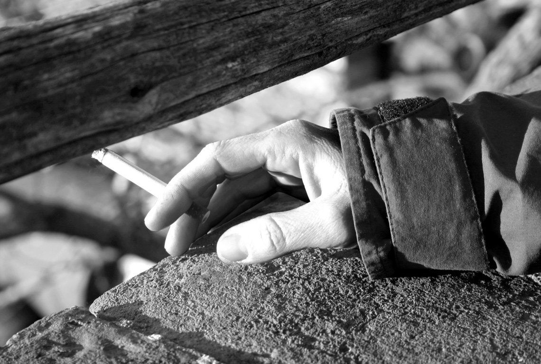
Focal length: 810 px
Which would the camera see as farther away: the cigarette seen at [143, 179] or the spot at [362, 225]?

The cigarette seen at [143, 179]

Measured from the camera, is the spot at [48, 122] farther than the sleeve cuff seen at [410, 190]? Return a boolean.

False

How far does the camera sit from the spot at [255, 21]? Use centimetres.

Approx. 38.7 cm

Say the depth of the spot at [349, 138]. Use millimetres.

Approx. 437 mm

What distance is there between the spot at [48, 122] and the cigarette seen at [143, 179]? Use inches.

Approx. 7.8 in

